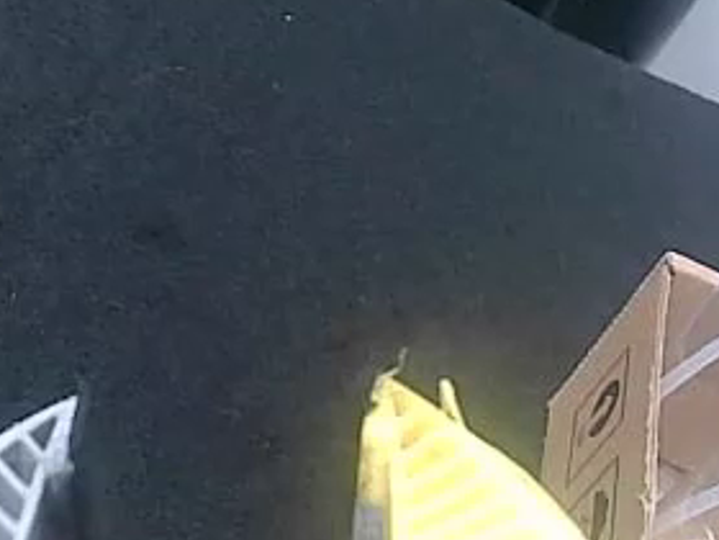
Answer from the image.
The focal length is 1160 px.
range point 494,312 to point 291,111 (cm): 7.6
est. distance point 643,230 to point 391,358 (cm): 11.0
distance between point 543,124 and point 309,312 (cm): 12.6
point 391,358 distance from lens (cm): 27.1
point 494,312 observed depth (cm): 29.6
